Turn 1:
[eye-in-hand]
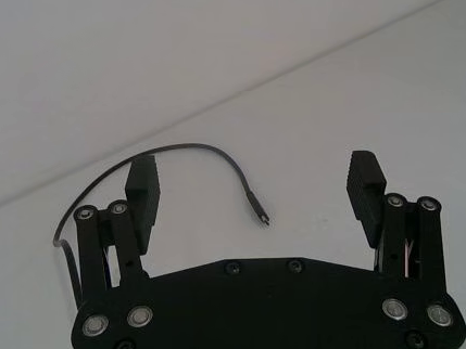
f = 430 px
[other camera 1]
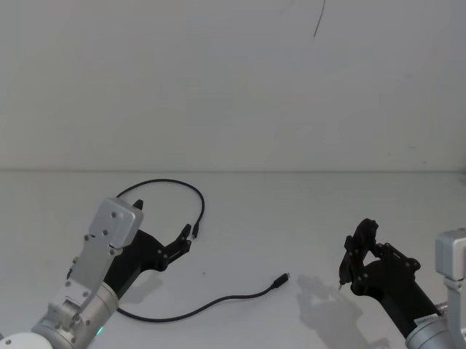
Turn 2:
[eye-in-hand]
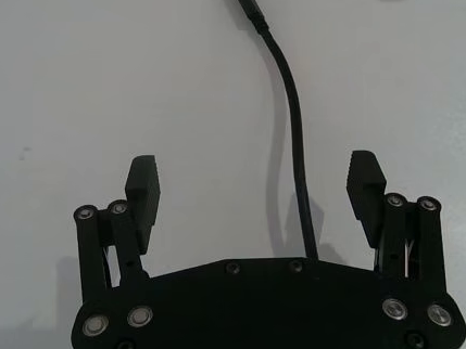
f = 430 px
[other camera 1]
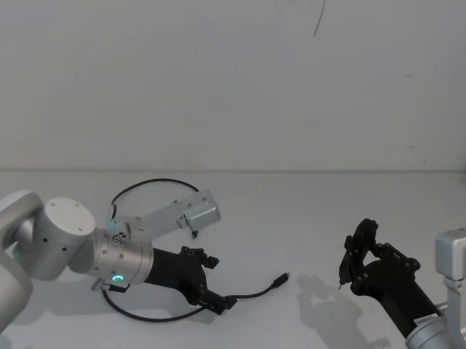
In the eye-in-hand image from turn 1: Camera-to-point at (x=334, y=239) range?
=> Roughly 323 mm.
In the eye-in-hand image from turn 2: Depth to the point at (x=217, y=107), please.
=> Roughly 202 mm.
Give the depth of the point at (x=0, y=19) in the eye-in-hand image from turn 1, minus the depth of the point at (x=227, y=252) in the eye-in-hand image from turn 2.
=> 264 mm.
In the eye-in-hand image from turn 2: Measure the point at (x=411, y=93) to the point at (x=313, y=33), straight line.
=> Roughly 58 mm.
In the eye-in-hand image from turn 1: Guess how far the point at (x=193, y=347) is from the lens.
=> Roughly 100 mm.
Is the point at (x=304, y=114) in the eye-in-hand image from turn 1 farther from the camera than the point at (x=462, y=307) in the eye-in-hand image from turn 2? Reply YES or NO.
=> YES.
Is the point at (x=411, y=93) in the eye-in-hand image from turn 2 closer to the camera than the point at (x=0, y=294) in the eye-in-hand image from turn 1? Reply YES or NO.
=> YES.
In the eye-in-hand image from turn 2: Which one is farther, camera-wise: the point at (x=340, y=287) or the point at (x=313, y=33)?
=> The point at (x=313, y=33).
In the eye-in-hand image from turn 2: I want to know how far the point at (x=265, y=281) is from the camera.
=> Roughly 114 mm.
